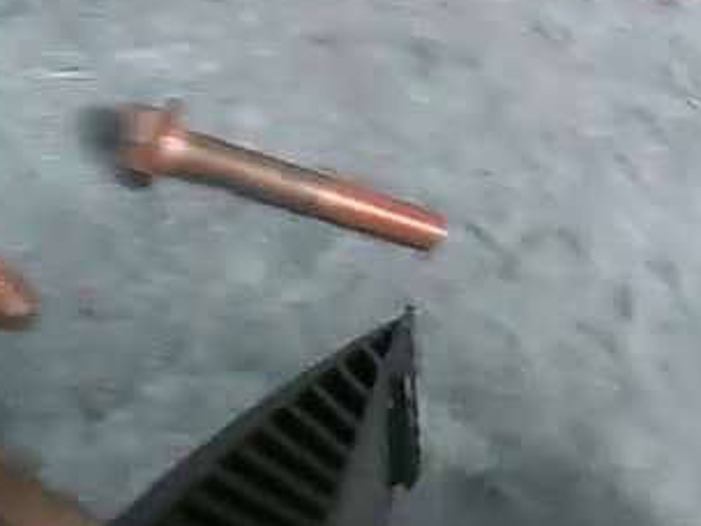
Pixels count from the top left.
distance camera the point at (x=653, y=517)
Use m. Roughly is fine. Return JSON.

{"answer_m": 0.23}

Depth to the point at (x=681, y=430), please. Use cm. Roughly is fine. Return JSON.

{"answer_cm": 24}

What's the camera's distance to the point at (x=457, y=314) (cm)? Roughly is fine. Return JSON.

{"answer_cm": 24}

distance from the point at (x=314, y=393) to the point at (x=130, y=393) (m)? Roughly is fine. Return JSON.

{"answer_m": 0.11}

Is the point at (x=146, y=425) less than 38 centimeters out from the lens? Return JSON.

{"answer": true}

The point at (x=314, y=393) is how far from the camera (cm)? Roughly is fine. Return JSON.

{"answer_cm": 12}

